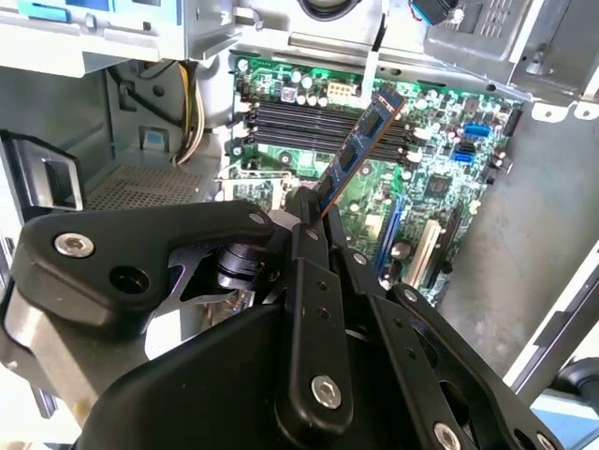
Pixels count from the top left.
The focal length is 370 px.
The point at x=399, y=379 closer than the point at x=221, y=140?
yes
What's the depth of the point at x=270, y=219 in this frame? Give it in centimetres. Roughly is fine.
12 centimeters
Find the distance between the point at x=42, y=314 and the camera. Give it in centimetres. Roughly is fine.
6 centimeters
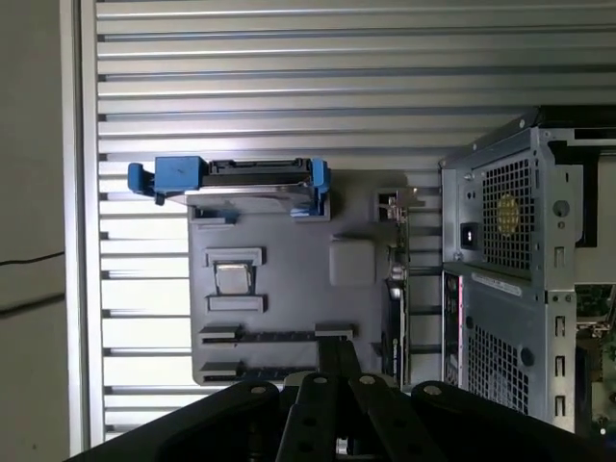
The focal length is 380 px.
The point at x=49, y=421 closer than the point at x=314, y=108?
no
What's the depth of the point at x=148, y=133 in this frame? Give it in centimetres. Roughly is fine.
38 centimeters
Find the distance between the point at x=68, y=350 and the camera. Give it in centimetres. Roughly is fine.
38 centimeters
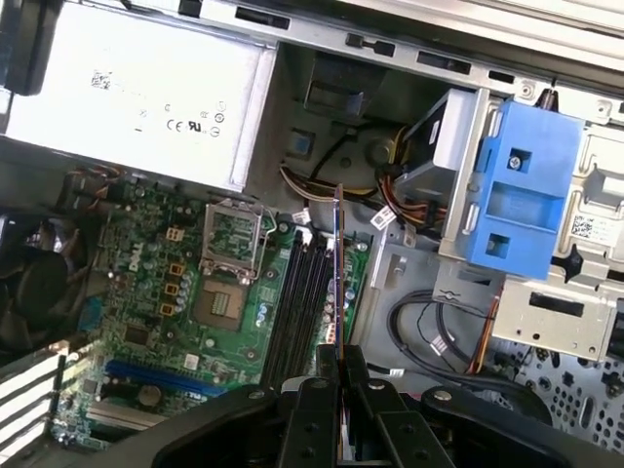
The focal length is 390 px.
The point at x=9, y=350 closer than the point at x=590, y=213?
no
What's the depth of the point at x=217, y=243 in this frame? Give it in centimetres. Roughly is fine.
34 centimeters
Find the distance between the point at x=37, y=371 and the camera. Give it in centimetres. Roughly is fine.
32 centimeters
